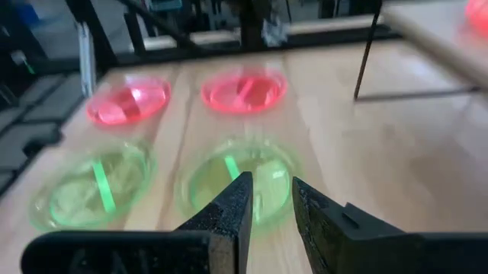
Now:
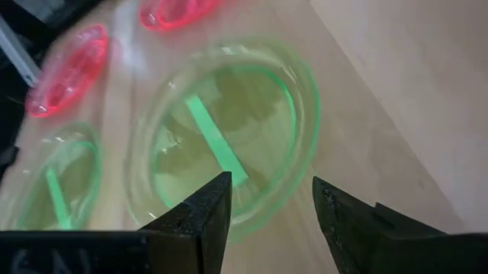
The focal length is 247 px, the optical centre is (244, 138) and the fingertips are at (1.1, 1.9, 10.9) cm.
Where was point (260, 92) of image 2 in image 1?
[272, 168]
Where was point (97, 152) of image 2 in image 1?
[145, 162]
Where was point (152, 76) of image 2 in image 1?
[201, 133]
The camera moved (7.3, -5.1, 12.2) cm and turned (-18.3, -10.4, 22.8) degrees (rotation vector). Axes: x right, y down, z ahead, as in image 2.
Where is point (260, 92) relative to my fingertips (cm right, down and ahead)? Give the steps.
In image 1: (272, 168)
Lens distortion: small
With the camera's turn undone = (272, 168) rotated by (18.3, 10.4, -22.8) degrees = (313, 66)
Disparity in x = 313 - 260 = 53 px
Pixels from centre = 313 - 244 = 69 px
Depth = (focal length * move right - pixels from centre * move ahead) / disparity = (247 * 7.3 - 69 * 12.2) / 53 = (1803.1 - 841.8) / 53 = 961.3 / 53 = 18.1 cm
Right of the camera = (x - centre x) * depth / focal length = (260 - 244) * 18.1 / 247 = 1.2 cm
Down from the camera = (y - centre y) * depth / focal length = (92 - 138) * 18.1 / 247 = -3.4 cm
Offset = (right, down, depth) - fingertips = (1.2, -3.4, 18.1) - (1.1, 1.9, 10.9) = (0.1, -5.3, 7.2) cm
Between the fingers? no
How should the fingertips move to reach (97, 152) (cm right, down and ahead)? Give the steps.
In image 1: (145, 162)
Lens distortion: small
With the camera's turn undone = (145, 162) rotated by (18.3, 10.4, -22.8) degrees = (194, 111)
Disparity in x = 194 - 97 = 97 px
Pixels from centre = 194 - 244 = -50 px
Depth = (focal length * move right - pixels from centre * move ahead) / disparity = (247 * 7.3 - (-50) * 12.2) / 97 = (1803.1 - (-610)) / 97 = 2413.1 / 97 = 24.9 cm
Right of the camera ≈ -15.1 cm
Down from the camera ≈ 1.4 cm
Offset = (right, down, depth) - fingertips = (-15.1, 1.4, 24.9) - (1.1, 1.9, 10.9) = (-16.2, -0.5, 14.0) cm
Between the fingers? no
